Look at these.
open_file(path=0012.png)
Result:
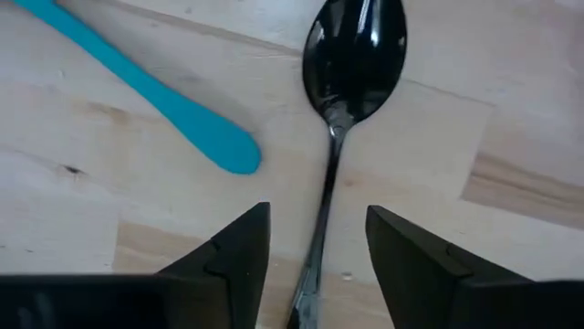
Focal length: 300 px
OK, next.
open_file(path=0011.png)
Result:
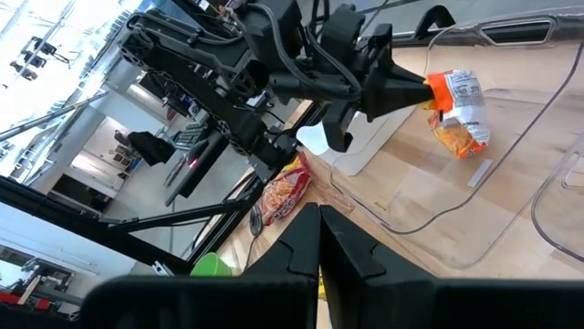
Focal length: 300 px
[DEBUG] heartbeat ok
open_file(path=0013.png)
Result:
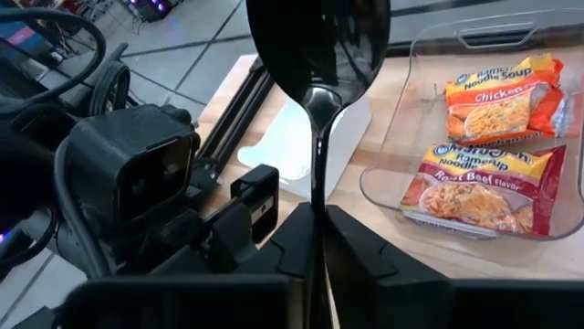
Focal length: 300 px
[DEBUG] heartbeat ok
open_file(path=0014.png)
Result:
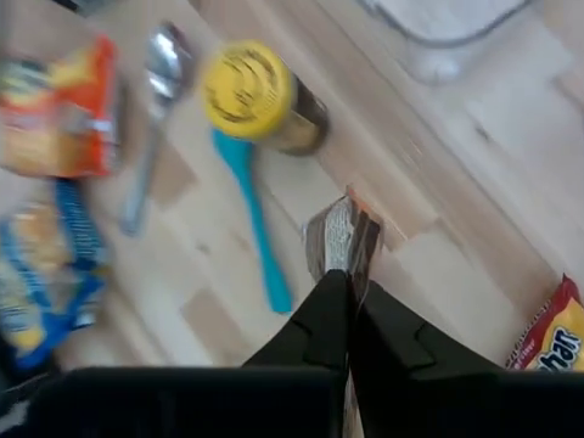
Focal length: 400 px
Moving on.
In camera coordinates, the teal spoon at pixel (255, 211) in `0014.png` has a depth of 0.316 m.
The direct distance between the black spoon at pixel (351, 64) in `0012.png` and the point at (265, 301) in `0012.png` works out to 0.118 m.
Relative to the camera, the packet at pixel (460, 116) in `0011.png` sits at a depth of 0.308 m.
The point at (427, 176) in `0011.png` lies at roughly 0.404 m from the camera.
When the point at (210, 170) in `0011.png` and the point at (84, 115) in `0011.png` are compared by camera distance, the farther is the point at (84, 115) in `0011.png`.
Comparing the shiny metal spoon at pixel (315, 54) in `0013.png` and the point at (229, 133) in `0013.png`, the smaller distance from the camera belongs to the shiny metal spoon at pixel (315, 54) in `0013.png`.
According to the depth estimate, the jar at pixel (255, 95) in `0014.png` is 0.203 m from the camera.
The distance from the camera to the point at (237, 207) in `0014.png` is 0.328 m.
